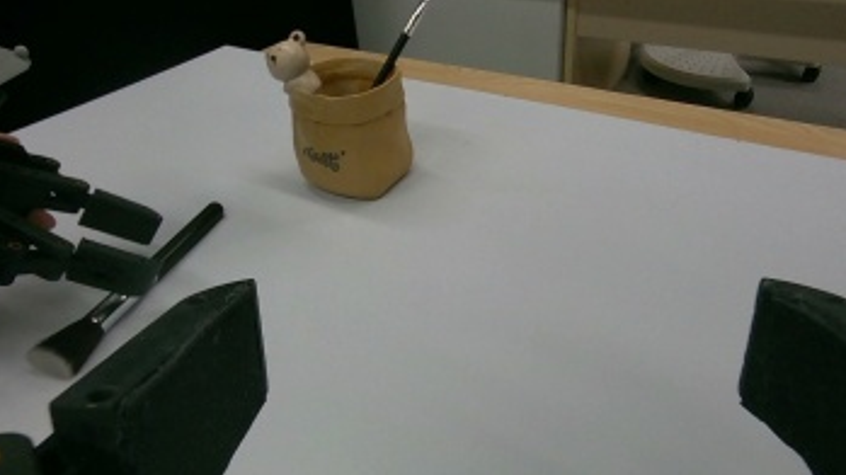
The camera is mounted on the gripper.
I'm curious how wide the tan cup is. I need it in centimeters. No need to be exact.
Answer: 8 cm
